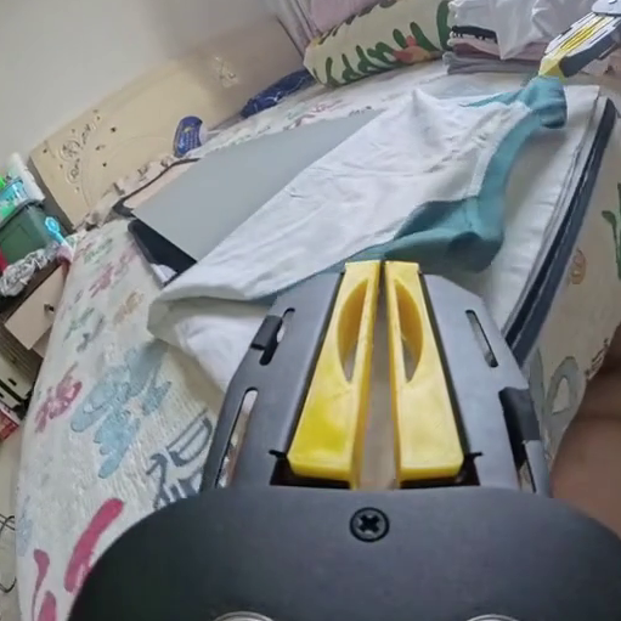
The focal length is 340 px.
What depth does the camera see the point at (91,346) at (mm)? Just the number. 579
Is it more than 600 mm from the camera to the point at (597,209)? no
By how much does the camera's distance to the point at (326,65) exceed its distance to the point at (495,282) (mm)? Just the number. 1304
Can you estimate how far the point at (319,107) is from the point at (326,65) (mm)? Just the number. 675
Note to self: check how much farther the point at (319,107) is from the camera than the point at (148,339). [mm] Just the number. 661
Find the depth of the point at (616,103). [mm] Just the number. 315
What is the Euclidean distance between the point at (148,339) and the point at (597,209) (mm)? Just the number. 577
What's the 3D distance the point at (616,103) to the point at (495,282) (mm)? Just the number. 452
